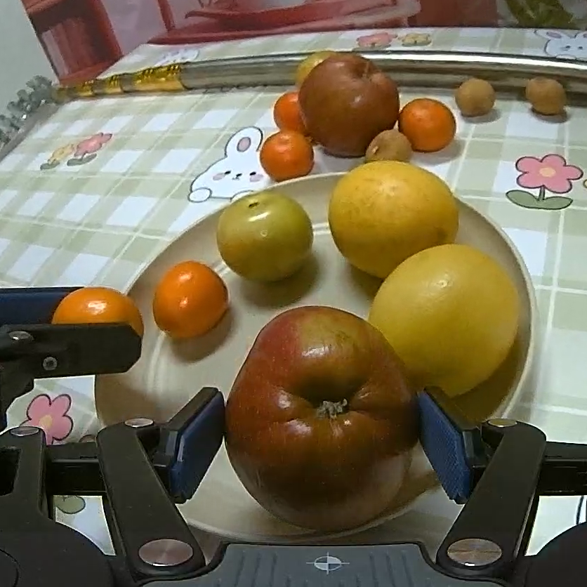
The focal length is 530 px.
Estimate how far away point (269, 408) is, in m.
0.126
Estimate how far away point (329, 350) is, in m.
0.130
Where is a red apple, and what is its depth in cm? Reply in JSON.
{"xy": [319, 418], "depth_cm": 12.4}
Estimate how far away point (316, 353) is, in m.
0.130
